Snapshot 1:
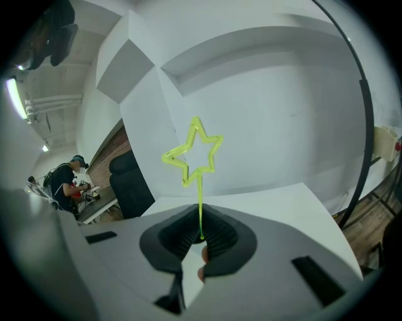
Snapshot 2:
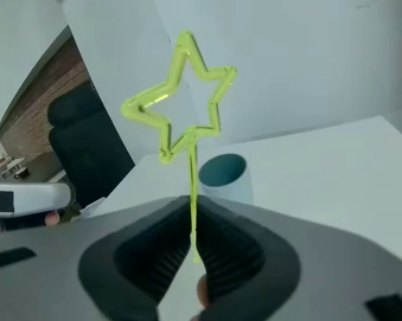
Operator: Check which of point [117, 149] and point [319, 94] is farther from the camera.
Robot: Point [117, 149]
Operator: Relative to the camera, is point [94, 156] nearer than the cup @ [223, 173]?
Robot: No
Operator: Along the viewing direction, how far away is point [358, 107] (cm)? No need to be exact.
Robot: Approx. 51 cm
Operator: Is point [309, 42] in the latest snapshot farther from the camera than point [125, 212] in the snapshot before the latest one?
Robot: No
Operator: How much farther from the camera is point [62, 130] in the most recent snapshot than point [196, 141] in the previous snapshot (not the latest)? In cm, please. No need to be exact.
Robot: 25 cm
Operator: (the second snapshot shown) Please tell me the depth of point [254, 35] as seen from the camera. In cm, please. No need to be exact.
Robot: Approx. 47 cm
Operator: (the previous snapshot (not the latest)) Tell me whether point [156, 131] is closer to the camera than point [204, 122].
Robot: Yes
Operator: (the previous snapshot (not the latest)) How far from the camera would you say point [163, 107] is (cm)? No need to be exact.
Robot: Approx. 39 cm
